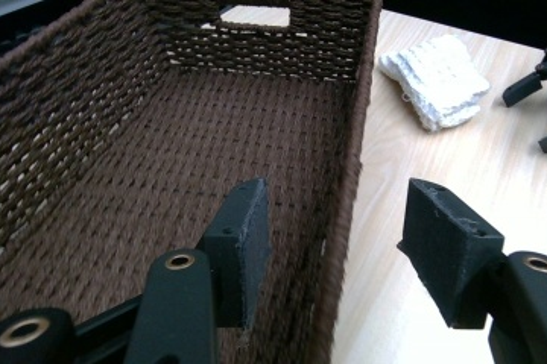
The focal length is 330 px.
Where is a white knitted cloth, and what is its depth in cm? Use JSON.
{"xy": [441, 81], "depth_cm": 35.0}
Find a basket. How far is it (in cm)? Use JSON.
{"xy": [160, 102], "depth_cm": 38.5}
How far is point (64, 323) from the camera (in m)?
0.054
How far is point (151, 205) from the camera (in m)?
0.295
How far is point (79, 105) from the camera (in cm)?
30.3
